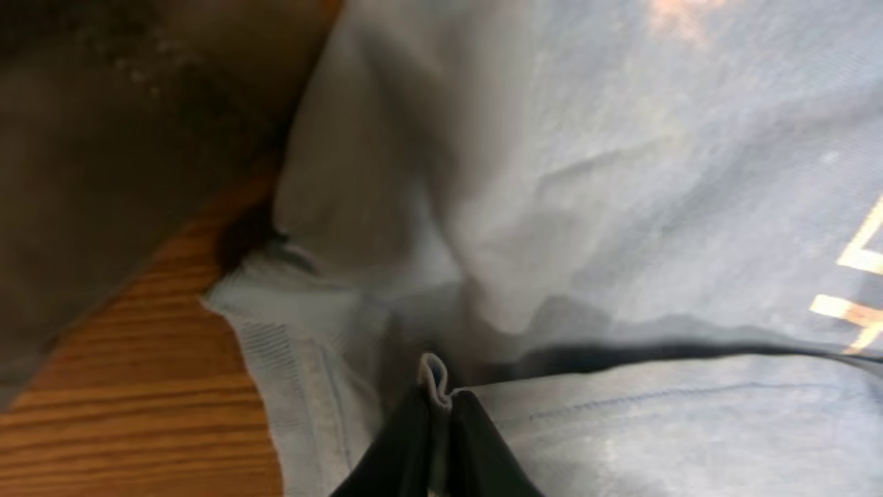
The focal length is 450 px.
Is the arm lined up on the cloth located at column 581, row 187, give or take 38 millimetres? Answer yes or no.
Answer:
no
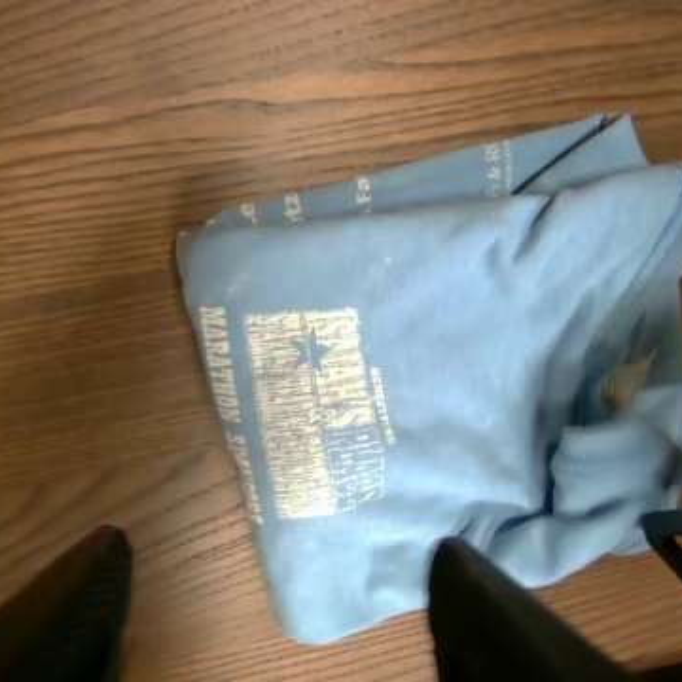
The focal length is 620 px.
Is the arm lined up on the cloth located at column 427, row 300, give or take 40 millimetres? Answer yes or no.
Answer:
no
